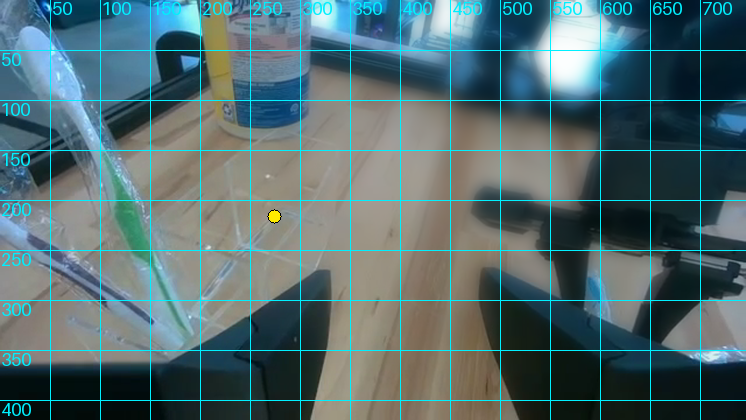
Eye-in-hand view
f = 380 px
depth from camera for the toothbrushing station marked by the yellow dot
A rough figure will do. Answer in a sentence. Looking through the camera, the toothbrushing station marked by the yellow dot is about 0.33m away.
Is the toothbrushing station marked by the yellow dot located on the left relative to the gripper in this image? yep
